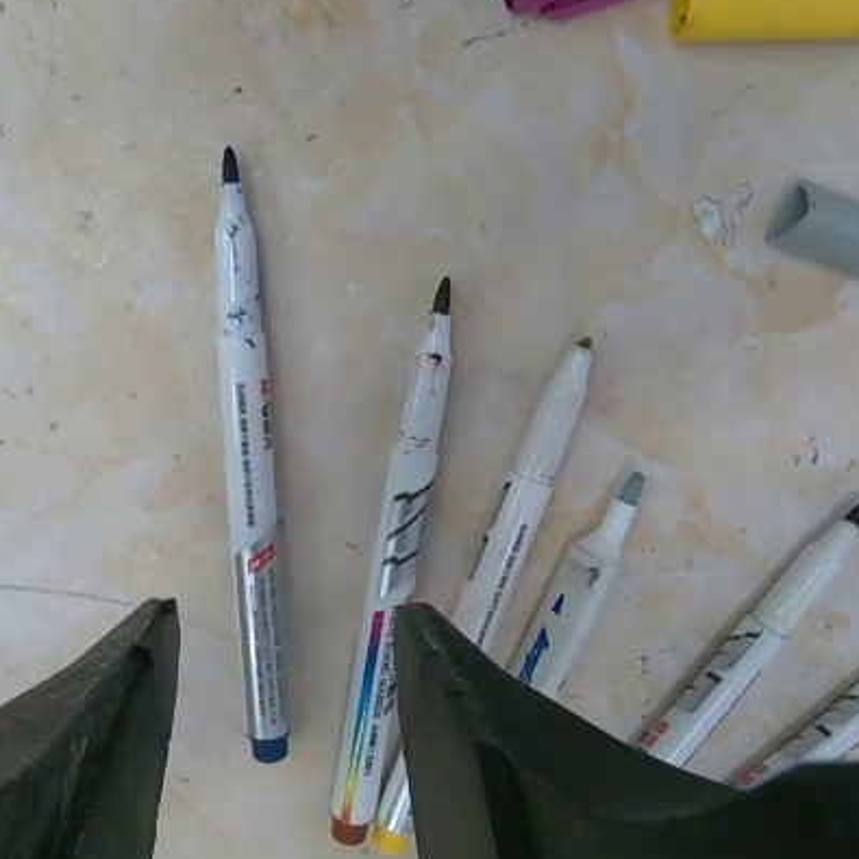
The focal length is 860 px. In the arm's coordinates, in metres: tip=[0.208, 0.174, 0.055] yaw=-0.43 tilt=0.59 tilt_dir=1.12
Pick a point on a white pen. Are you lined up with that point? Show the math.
White pen: pixel (366, 738)
Going straight down, the gripper lands at: (289, 537)
Gap right in the picture ≈ 0.019 m
Gap up in the picture ≈ -0.048 m
Picture right, in the arm's axes = (cos(yaw), sin(yaw)) = (cos(-0.43), sin(-0.43)) = (0.909, -0.417)
Picture up, in the arm's axes = (-sin(yaw), cos(yaw)) = (0.417, 0.909)
Move = gap right × picture right + gap up × picture up = 0.019 × (0.909, -0.417) + (-0.048) × (0.417, 0.909) = (-0.003, -0.052) m
Target = tip + move = (0.208, 0.174) + (-0.003, -0.052) = (0.205, 0.122) m
Length of the move = √((-0.003)² + (-0.052)²) = 0.052 m
Lined up (within 0.02 m)? 0.052 ≥ 0.02, so no
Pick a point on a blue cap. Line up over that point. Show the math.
Blue cap: pixel (270, 751)
Going straight down, the gripper lands at: (289, 537)
Gap right in the picture ≈ -0.004 m
Gap up in the picture ≈ -0.051 m
Picture right, in the arm's axes = (cos(yaw), sin(yaw)) = (cos(-0.43), sin(-0.43)) = (0.909, -0.417)
Picture up, in the arm's axes = (-sin(yaw), cos(yaw)) = (0.417, 0.909)
Move = gap right × picture right + gap up × picture up = -0.004 × (0.909, -0.417) + (-0.051) × (0.417, 0.909) = (-0.025, -0.045) m
Target = tip + move = (0.208, 0.174) + (-0.025, -0.045) = (0.183, 0.129) m
Length of the move = √((-0.025)² + (-0.045)²) = 0.051 m
Lined up before the move (within 0.02 m)? 0.051 ≥ 0.02, so no
